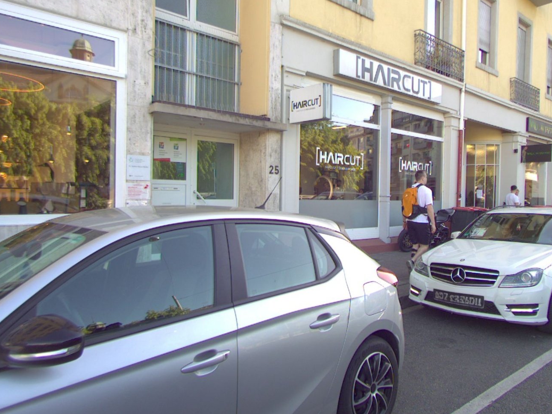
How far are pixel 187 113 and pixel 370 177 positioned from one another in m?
5.19

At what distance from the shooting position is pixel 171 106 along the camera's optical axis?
6.24 metres

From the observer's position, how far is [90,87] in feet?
24.9

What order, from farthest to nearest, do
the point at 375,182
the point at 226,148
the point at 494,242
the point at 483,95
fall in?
the point at 483,95, the point at 375,182, the point at 226,148, the point at 494,242

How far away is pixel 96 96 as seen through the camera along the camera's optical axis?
24.2 feet

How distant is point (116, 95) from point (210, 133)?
2.23 m

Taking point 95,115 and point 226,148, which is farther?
point 226,148

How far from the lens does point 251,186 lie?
26.5 feet

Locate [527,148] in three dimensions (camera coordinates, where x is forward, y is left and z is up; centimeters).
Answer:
(1492, -902, 202)

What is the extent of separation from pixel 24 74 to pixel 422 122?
462 inches

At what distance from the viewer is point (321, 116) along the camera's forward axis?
7.32 metres

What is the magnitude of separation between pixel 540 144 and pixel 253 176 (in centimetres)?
1181

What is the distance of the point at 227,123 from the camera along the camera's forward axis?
738cm

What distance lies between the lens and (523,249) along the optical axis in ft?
16.7

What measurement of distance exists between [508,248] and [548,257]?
45cm

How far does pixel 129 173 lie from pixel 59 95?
15.2ft

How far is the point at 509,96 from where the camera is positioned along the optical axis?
13.8m

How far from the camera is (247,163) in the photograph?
26.8 ft

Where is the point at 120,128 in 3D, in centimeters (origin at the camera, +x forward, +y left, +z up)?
(609, 220, 107)

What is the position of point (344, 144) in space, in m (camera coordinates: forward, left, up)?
(15.98, -2.61, 2.29)

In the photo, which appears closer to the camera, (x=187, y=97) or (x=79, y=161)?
(x=187, y=97)

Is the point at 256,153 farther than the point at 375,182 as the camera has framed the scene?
No

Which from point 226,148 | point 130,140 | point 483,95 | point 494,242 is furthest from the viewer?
point 483,95
